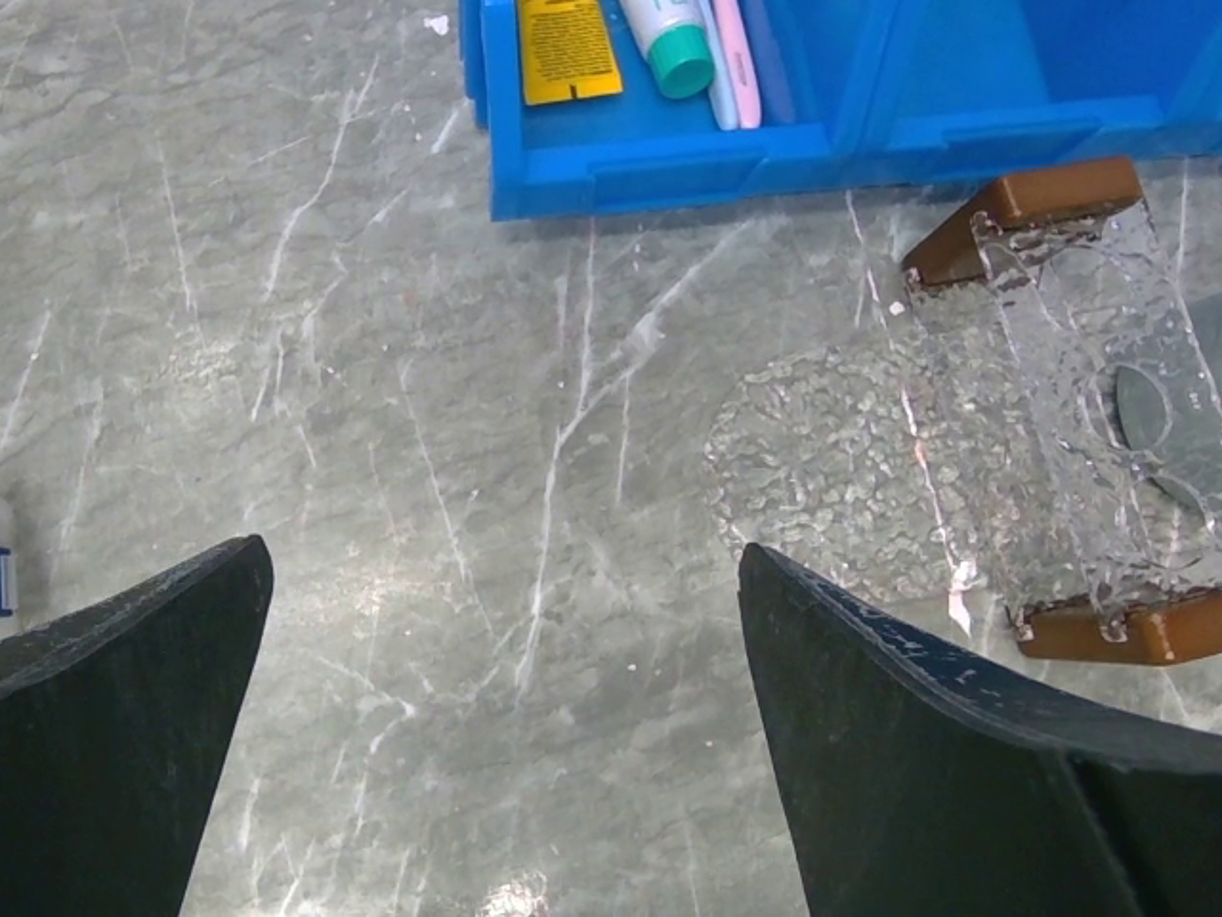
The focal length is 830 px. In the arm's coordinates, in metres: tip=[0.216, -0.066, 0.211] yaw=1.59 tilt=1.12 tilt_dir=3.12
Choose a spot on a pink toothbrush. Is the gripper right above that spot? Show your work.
Pink toothbrush: pixel (730, 39)
Spot straight below the gripper: (476, 616)
Offset right in the picture ≈ 0.111 m
Offset up in the picture ≈ 0.268 m
Picture right, in the arm's axes = (cos(yaw), sin(yaw)) = (cos(1.59), sin(1.59)) = (-0.019, 1.000)
Picture up, in the arm's axes = (-sin(yaw), cos(yaw)) = (-1.000, -0.019)
Move = offset right × picture right + offset up × picture up = 0.111 × (-0.019, 1.000) + 0.268 × (-1.000, -0.019) = (-0.270, 0.106) m
New position = tip + move = (0.216, -0.066) + (-0.270, 0.106) = (-0.054, 0.040) m
Length of the move = √((-0.270)² + 0.106²) = 0.290 m
Lined up (within 0.02 m)? 0.290 ≥ 0.02, so no
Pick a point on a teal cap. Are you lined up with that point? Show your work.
Teal cap: pixel (680, 52)
Spot straight below the gripper: (476, 616)
Offset right in the picture ≈ 0.084 m
Offset up in the picture ≈ 0.248 m
Picture right, in the arm's axes = (cos(yaw), sin(yaw)) = (cos(1.59), sin(1.59)) = (-0.019, 1.000)
Picture up, in the arm's axes = (-sin(yaw), cos(yaw)) = (-1.000, -0.019)
Move = offset right × picture right + offset up × picture up = 0.084 × (-0.019, 1.000) + 0.248 × (-1.000, -0.019) = (-0.250, 0.079) m
New position = tip + move = (0.216, -0.066) + (-0.250, 0.079) = (-0.034, 0.013) m
Length of the move = √((-0.250)² + 0.079²) = 0.262 m
Lined up (within 0.02 m)? 0.262 ≥ 0.02, so no
